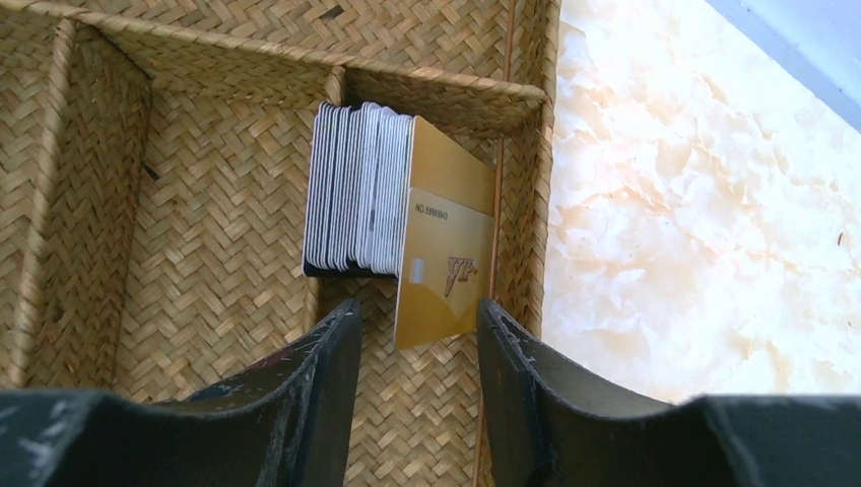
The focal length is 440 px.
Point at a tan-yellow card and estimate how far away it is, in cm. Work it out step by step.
Location: (444, 284)
Edge pixels: (438, 339), (452, 201)
Size in pixels = √((452 − 438)² + (339 − 201)²) = 139 px
Physical size ≈ 5.4 cm
Distance = focal length × physical size ÷ size in pixels = 440 × 5.4 ÷ 139 = 17.1 cm
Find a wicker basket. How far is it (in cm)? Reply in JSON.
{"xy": [156, 112], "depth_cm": 19.5}
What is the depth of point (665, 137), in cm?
24.4
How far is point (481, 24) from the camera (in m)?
0.226
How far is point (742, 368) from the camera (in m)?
0.249
